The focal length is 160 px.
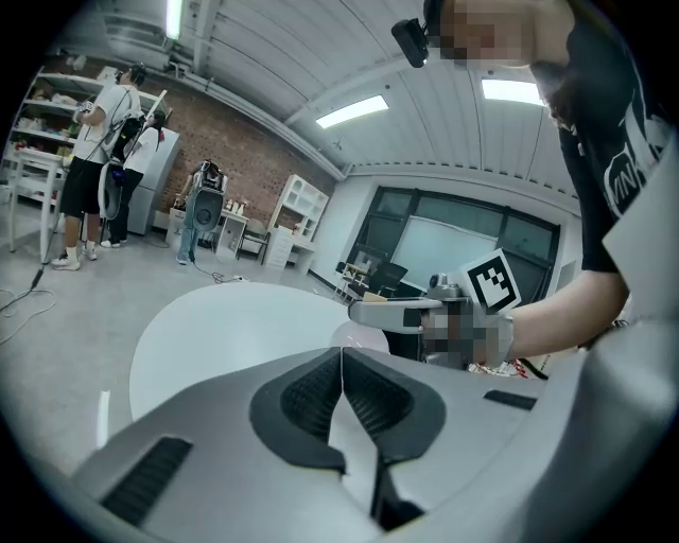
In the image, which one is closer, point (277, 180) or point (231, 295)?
point (231, 295)

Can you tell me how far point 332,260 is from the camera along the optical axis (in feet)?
11.506

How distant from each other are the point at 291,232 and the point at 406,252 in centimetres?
247.9

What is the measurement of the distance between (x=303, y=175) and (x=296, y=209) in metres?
0.850

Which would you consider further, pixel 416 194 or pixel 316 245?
pixel 316 245

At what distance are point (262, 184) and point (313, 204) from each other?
1172mm

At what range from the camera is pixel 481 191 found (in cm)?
190.7

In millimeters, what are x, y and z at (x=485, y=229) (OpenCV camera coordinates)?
(2379, -684, 2061)

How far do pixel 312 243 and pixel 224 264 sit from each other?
1.967 meters

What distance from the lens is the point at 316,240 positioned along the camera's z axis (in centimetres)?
389.1

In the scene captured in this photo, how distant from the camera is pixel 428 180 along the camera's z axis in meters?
2.422

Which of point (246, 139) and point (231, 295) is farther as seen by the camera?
point (246, 139)

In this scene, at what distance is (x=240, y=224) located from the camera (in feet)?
8.609

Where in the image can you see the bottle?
(361,337)

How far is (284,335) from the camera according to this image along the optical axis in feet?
0.886

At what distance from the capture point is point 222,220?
2.442m

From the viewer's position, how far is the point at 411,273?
108.57 inches

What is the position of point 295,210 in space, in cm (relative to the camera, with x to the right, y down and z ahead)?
(-96.0, -129.6, 323.0)
